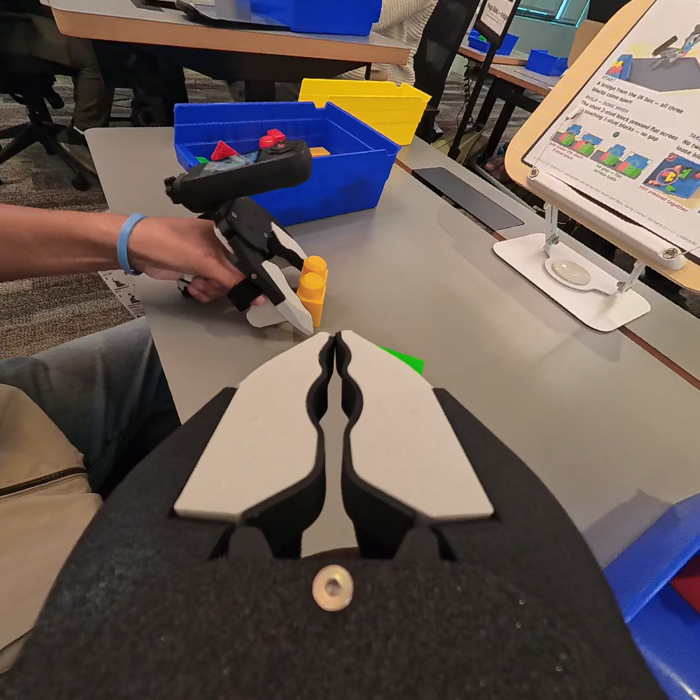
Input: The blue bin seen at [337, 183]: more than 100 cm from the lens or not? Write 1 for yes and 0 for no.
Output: 0
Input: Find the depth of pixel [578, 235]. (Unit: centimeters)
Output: 187.3 cm
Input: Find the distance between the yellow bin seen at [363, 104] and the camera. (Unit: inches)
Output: 27.9 in
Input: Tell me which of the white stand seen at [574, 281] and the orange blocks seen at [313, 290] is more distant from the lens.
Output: the white stand
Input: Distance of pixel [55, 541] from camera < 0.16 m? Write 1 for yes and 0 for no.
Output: 0
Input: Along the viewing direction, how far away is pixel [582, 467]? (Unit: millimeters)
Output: 336 mm
